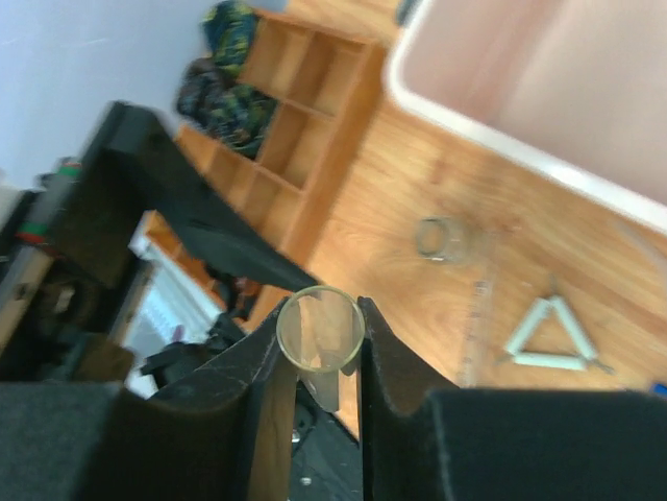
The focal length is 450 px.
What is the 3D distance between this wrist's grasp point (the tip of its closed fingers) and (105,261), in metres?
0.094

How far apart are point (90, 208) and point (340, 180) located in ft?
1.200

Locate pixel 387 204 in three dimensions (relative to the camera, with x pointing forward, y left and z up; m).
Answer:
(0.482, -0.058, 0.050)

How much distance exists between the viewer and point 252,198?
554 mm

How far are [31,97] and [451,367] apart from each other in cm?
53.8

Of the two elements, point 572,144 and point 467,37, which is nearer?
point 467,37

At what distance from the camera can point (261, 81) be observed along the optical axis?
58.1cm

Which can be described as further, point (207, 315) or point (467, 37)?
point (207, 315)

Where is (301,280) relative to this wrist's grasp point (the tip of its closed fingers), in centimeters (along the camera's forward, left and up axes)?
(7.8, 1.5, 0.4)

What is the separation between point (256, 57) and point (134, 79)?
0.157m

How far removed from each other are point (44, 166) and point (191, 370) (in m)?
0.318

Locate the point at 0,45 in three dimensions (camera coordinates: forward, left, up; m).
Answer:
(0.461, 0.338, 0.208)

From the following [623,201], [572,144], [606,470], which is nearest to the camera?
[606,470]

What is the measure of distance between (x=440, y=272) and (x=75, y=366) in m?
0.335

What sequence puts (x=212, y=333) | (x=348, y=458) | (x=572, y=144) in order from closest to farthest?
(x=572, y=144) < (x=348, y=458) < (x=212, y=333)

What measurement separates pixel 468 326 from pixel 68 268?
0.343 m

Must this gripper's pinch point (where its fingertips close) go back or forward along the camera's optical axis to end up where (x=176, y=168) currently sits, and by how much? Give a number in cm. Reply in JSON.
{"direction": "forward", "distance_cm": 3.3}

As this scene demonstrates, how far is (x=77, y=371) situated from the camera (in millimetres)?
180

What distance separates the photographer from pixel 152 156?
0.562 feet

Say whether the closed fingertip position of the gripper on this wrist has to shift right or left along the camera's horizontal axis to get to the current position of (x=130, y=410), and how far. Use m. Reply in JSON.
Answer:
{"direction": "left", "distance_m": 0.017}

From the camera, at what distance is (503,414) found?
3.2 centimetres

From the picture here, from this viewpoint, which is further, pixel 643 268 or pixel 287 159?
pixel 287 159

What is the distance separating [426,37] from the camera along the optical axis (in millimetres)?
317

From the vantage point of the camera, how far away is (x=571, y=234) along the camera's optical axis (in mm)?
373

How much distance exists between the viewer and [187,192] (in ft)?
0.618

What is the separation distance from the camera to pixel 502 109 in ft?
1.352

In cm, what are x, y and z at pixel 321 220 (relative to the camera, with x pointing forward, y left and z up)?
(52.4, 1.4, 3.5)
